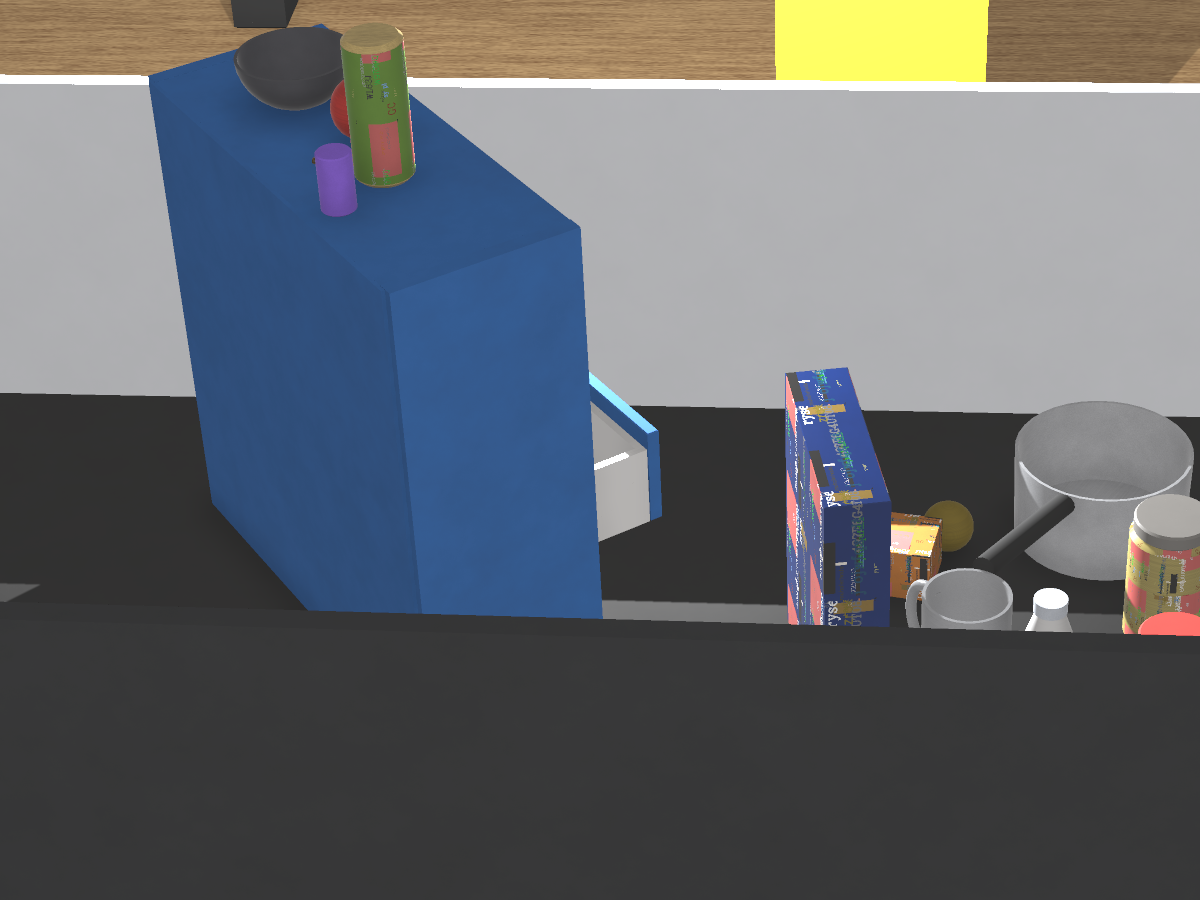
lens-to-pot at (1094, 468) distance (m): 2.8
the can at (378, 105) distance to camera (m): 2.4
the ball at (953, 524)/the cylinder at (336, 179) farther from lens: ball
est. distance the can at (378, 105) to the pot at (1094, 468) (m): 0.9
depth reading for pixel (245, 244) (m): 2.5
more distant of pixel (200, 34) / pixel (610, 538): pixel (200, 34)
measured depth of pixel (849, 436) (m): 2.4
